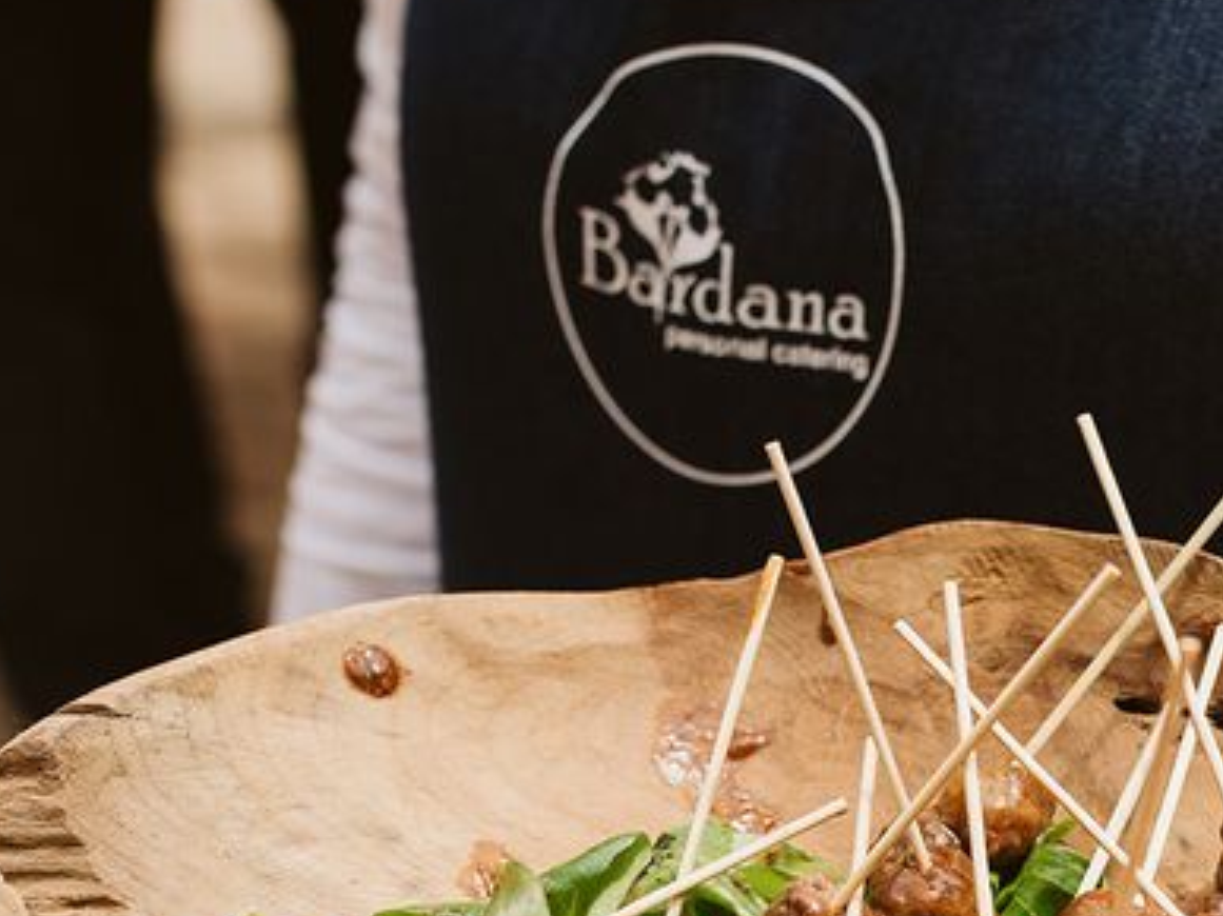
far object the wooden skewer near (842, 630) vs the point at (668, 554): the point at (668, 554)
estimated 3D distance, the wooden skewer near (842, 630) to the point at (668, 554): 21 cm
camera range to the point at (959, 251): 109 cm
